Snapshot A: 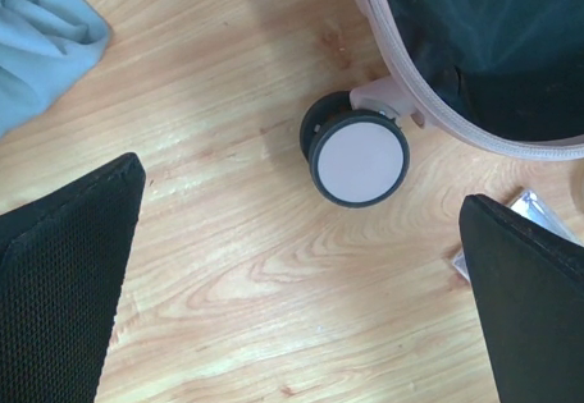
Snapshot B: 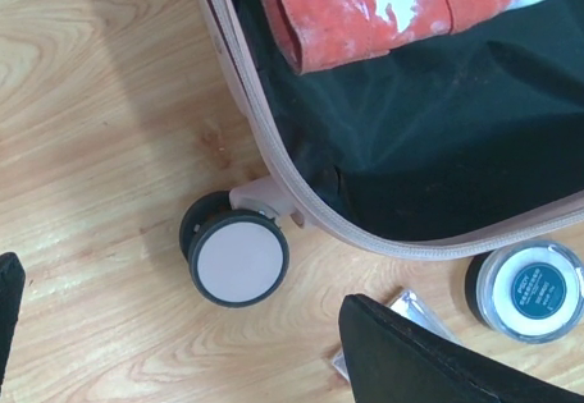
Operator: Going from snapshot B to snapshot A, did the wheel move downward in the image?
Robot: No
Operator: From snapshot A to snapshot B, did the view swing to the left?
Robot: No
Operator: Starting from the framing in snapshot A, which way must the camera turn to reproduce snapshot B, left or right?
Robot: Right
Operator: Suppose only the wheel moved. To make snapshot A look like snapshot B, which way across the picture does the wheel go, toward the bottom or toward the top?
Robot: Toward the bottom
